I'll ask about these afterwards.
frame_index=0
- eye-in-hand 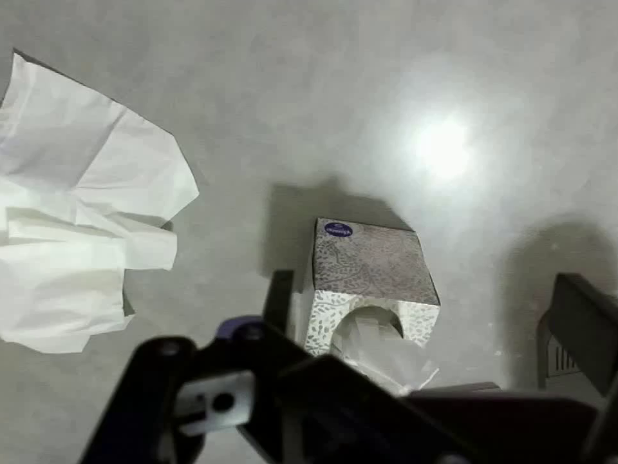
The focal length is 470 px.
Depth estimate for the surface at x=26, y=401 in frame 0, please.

69.1 centimeters.

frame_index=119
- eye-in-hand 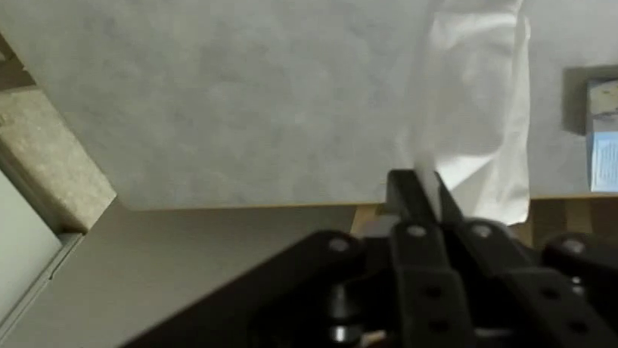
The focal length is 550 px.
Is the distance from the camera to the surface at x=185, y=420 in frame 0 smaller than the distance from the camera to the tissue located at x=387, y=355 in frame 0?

Yes.

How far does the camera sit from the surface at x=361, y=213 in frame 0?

51.1 centimeters.

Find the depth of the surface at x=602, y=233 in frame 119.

58.3 centimeters.

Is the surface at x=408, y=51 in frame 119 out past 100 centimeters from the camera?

No.

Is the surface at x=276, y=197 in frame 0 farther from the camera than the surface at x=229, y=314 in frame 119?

Yes.

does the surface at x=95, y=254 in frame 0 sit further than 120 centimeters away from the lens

No.

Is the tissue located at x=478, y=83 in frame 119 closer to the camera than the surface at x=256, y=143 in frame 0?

Yes.

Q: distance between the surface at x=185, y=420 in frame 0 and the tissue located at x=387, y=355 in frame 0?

28.9 centimeters.

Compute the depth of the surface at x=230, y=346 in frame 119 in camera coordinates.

9.2 centimeters.

